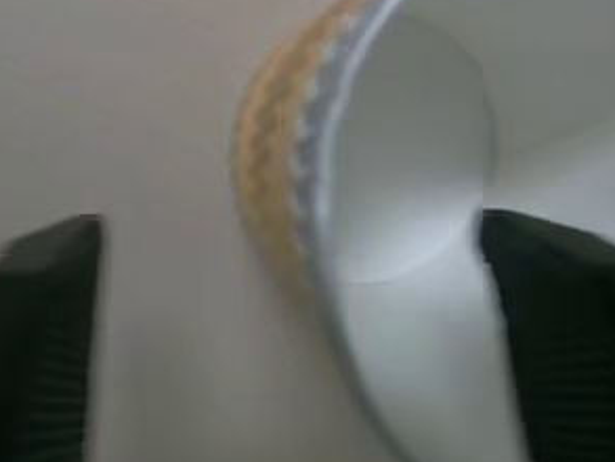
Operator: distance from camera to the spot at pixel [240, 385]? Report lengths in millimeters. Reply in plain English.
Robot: Relative to the camera, the spot at pixel [240, 385] sits at a depth of 172 millimeters.
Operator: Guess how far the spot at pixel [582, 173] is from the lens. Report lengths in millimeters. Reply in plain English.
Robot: Measured from the camera, the spot at pixel [582, 173] is 158 millimeters away.
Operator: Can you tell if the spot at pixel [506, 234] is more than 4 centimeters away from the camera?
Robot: yes
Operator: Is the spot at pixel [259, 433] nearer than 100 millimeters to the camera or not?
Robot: no
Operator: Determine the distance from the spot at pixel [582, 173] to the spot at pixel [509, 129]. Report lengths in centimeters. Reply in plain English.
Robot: The distance of the spot at pixel [582, 173] from the spot at pixel [509, 129] is about 2.1 centimeters.
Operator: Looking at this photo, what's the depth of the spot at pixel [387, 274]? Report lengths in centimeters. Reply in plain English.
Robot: The spot at pixel [387, 274] sits 17.6 centimeters from the camera.
